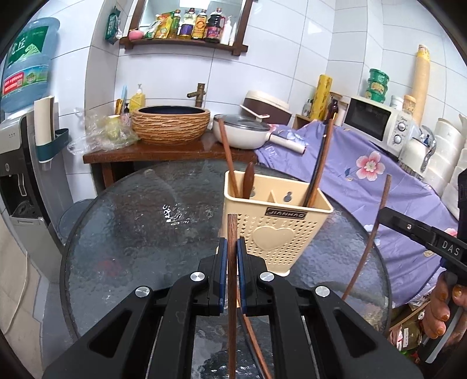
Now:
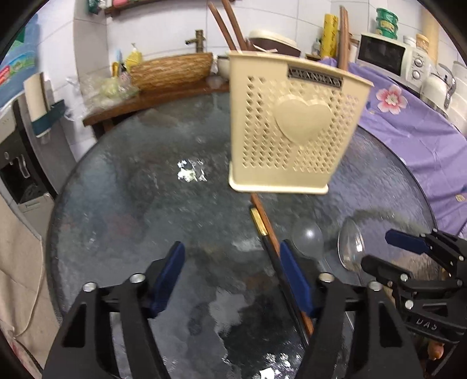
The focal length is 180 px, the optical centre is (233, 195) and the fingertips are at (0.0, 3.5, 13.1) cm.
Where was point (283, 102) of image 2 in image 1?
[259, 229]
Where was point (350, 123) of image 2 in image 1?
[308, 236]
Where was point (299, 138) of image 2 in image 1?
[268, 248]
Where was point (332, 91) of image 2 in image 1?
[297, 221]
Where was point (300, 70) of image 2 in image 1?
[275, 210]
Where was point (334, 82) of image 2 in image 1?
[299, 215]
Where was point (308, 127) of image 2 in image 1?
[275, 242]
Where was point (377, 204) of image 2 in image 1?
[340, 269]
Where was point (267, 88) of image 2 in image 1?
[250, 221]
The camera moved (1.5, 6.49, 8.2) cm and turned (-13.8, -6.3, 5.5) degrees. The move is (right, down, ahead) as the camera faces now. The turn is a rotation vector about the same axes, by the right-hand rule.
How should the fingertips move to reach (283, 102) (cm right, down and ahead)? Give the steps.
Match in image 1: (259, 229)
Lens distortion: too large to triangulate
Estimated depth ≈ 13.5 cm
Right of the camera ≈ 4.3 cm
Down from the camera ≈ -8.0 cm
Offset = (right, down, depth) - fingertips = (4.3, -8.0, 13.5) - (0.0, 3.5, 13.1) = (4.3, -11.5, 0.4) cm
Would the fingertips close on that exact spot? no
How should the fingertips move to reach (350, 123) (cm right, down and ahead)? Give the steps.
Match in image 1: (308, 236)
Lens distortion: too large to triangulate
Estimated depth ≈ 14.2 cm
Right of the camera ≈ 11.9 cm
Down from the camera ≈ -7.3 cm
Offset = (right, down, depth) - fingertips = (11.9, -7.3, 14.2) - (0.0, 3.5, 13.1) = (11.9, -10.8, 1.1) cm
Would the fingertips close on that exact spot? no
